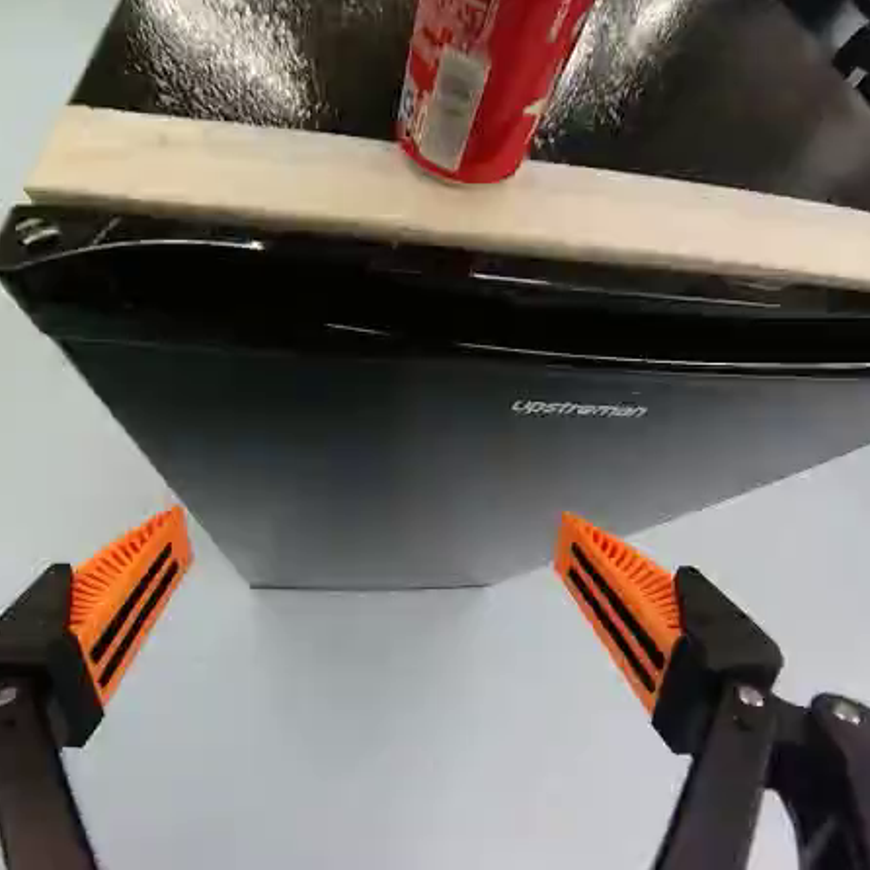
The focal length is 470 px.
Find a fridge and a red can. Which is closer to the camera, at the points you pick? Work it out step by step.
Fridge: pixel (342, 424), depth ≈ 24.9 cm
Red can: pixel (506, 51), depth ≈ 15.1 cm
Comparison: 15.1 < 24.9
Closer to the camera: red can
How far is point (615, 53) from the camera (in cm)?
27.8
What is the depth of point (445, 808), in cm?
75.7
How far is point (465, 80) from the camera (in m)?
0.161
